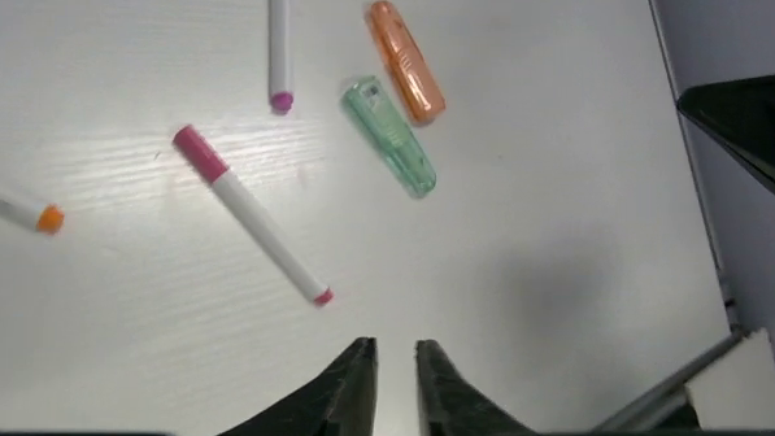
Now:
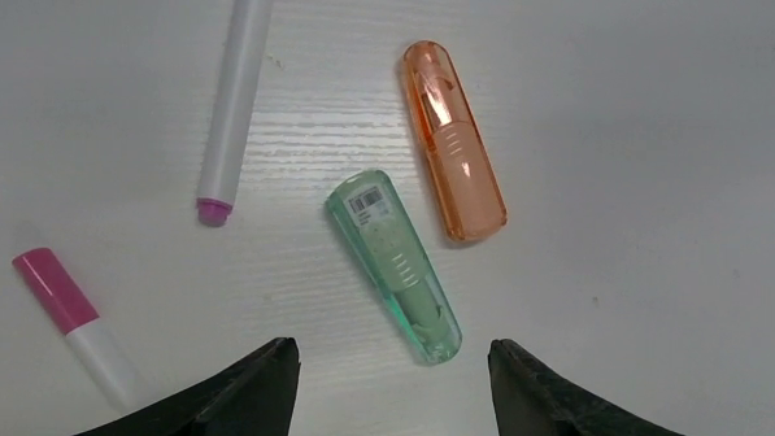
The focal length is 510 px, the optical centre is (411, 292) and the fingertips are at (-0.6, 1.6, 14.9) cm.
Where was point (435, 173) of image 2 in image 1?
[400, 80]
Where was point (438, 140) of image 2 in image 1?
[397, 60]
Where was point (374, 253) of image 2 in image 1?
[380, 124]
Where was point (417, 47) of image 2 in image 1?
[377, 4]
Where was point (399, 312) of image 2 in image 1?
[395, 164]
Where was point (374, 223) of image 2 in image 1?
[377, 106]
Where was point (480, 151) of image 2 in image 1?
[423, 64]
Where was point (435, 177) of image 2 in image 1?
[400, 82]
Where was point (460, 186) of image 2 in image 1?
[415, 87]
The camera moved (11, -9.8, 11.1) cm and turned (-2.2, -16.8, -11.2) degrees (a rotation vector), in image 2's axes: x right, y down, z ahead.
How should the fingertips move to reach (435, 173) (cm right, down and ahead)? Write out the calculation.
Same point in image 1: (400, 80)
Lens distortion: small
Without the rotation = (400, 80) rotated by (2.2, 16.8, 11.2) degrees = (601, 62)
Shift in x = 601 − 435 = 166 px
Pixels from centre = 601 − 411 = 190 px
Depth = (focal length × move right − pixels from centre × move ahead) ÷ shift = (510 × 11 − 190 × 11.1) ÷ 166 = (5610 − 2109) ÷ 166 = 3501 ÷ 166 = 21.1 cm
Right of the camera = (x − centre x) × depth ÷ focal length = (435 − 411) × 21.1 ÷ 510 = 1.0 cm
Down from the camera = (y − centre y) × depth ÷ focal length = (173 − 292) × 21.1 ÷ 510 = -4.9 cm
From the fingertips = (right, down, depth) − fingertips = (1.0, -4.9, 21.1) − (-0.6, 1.6, 14.9) = (1.6, -6.5, 6.2) cm
Is that point where the fingertips would close? no
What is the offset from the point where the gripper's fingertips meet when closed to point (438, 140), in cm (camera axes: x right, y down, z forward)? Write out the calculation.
Same point in image 1: (397, 60)
Lens distortion: small
Without the rotation = (397, 60) rotated by (2.2, 16.8, 11.2) degrees = (602, 41)
Shift in x = 602 − 438 = 164 px
Pixels from centre = 602 − 411 = 191 px
Depth = (focal length × move right − pixels from centre × move ahead) ÷ shift = (510 × 11 − 191 × 11.1) ÷ 164 = (5610 − 2120.1) ÷ 164 = 3489.9 ÷ 164 = 21.3 cm
Right of the camera = (x − centre x) × depth ÷ focal length = (438 − 411) × 21.3 ÷ 510 = 1.1 cm
Down from the camera = (y − centre y) × depth ÷ focal length = (140 − 292) × 21.3 ÷ 510 = -6.3 cm
From the fingertips = (right, down, depth) − fingertips = (1.1, -6.3, 21.3) − (-0.6, 1.6, 14.9) = (1.7, -7.9, 6.4) cm
Is that point where the fingertips would close? no
